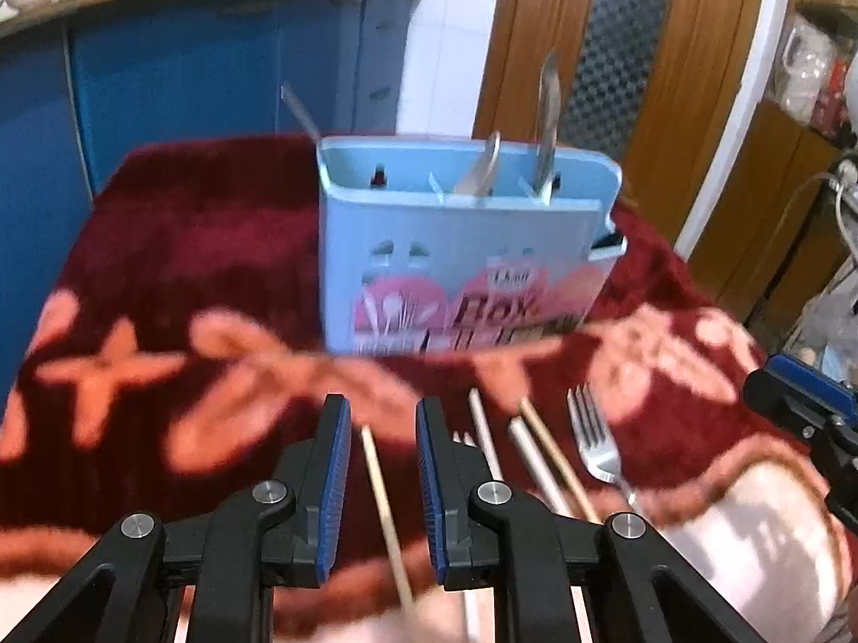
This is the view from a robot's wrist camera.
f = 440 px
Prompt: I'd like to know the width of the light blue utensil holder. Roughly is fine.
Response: approx. 0.13 m

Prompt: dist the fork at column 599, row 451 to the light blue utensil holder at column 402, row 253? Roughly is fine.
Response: approx. 0.15 m

